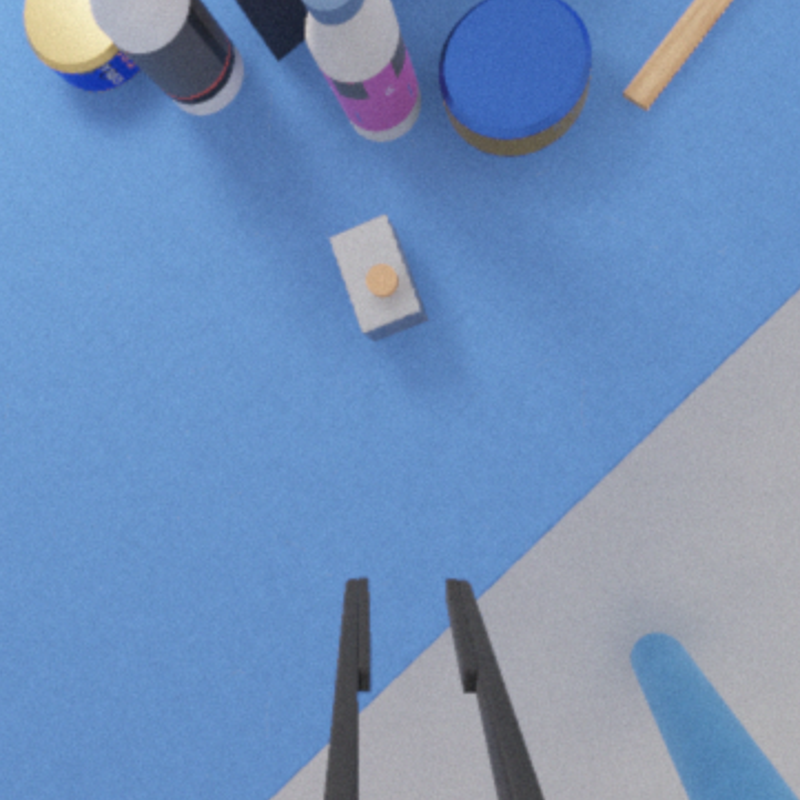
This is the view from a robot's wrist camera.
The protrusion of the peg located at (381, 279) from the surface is 0.7cm.
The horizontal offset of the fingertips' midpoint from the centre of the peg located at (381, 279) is 14.2cm.
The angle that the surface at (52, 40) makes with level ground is 0°.
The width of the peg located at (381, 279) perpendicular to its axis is 1.8cm.
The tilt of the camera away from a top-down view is 11°.
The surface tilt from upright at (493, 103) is 90°.
